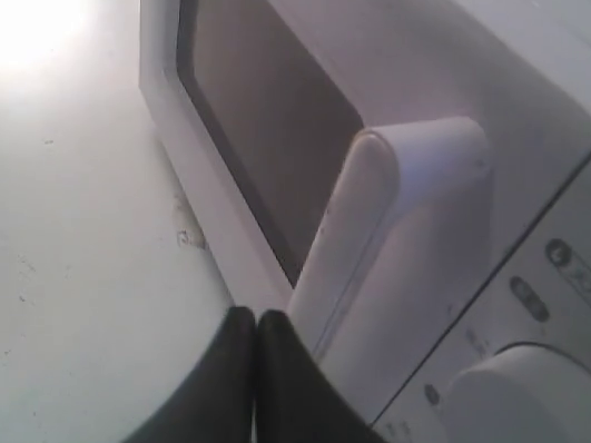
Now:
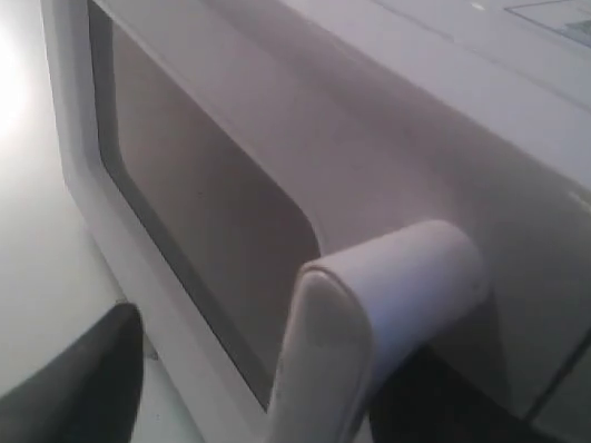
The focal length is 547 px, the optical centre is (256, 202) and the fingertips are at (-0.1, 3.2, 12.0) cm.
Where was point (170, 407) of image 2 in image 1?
[210, 283]
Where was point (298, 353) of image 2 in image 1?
[347, 192]
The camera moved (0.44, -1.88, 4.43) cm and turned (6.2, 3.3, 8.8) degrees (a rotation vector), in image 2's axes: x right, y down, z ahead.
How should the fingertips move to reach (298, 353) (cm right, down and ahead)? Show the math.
In image 1: (347, 192)
Lens distortion: small
Without the rotation = (347, 192) rotated by (-6.2, -3.3, -8.8) degrees = (317, 240)
Disparity in y = 240 − 353 = -113 px
Pixels from centre = 240 − 202 = 38 px
Depth = (focal length × move down − pixels from centre × move ahead) ÷ disparity = (547 × (-1.88) − 38 × 4.43) ÷ (-113) = (-1028.36 − 168.34) ÷ (-113) = -1196.7 ÷ (-113) = 10.6 cm
Right of the camera = (x − centre x) × depth ÷ focal length = (298 − 256) × 10.6 ÷ 547 = 0.8 cm
Down from the camera = (y − centre y) × depth ÷ focal length = (353 − 202) × 10.6 ÷ 547 = 2.9 cm
Offset = (right, down, depth) − fingertips = (0.8, 2.9, 10.6) − (-0.1, 3.2, 12.0) = (0.9, -0.3, -1.4) cm
If I closed now, would that point be between the fingertips? yes
